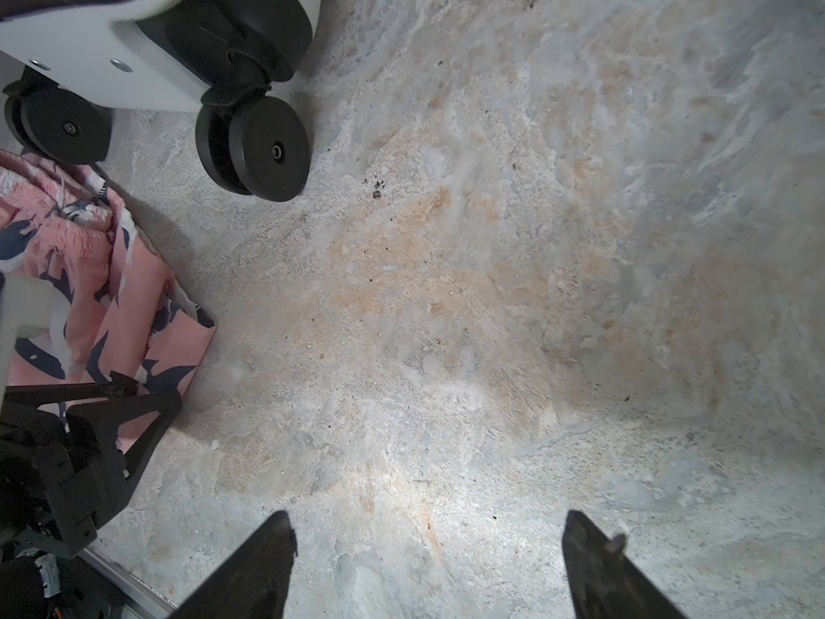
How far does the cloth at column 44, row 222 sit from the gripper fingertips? 43.9 centimeters
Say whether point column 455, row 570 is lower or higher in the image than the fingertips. lower
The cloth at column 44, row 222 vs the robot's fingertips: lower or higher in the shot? higher
